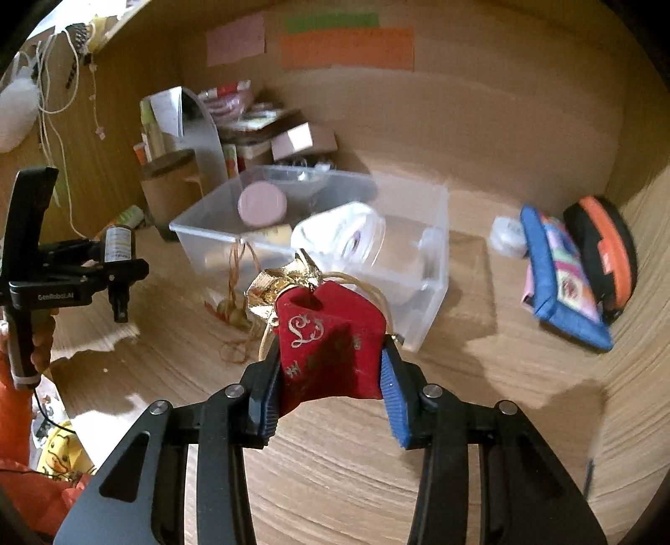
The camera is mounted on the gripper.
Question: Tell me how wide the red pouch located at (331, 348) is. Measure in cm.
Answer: approximately 4.2cm

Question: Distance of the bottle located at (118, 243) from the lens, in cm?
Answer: approximately 17.2cm

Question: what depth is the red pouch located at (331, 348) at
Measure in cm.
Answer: approximately 9.8cm

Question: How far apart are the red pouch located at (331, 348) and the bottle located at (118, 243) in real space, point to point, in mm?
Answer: approximately 211mm

